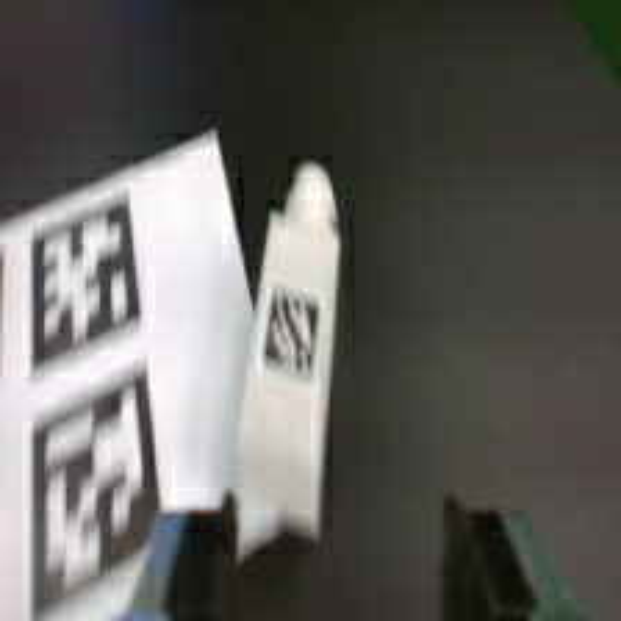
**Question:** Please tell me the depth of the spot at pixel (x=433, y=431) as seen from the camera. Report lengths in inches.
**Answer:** About 7.5 in.

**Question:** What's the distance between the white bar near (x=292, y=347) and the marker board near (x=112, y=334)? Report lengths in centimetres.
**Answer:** About 9.3 cm.

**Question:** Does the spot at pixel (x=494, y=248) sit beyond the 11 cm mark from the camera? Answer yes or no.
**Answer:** Yes.

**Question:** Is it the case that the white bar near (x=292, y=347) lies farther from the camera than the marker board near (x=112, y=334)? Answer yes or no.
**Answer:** No.

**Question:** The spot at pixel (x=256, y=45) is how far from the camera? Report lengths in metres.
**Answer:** About 0.280 m.

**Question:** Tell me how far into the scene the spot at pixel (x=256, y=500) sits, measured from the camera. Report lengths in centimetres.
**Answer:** About 17.4 cm.

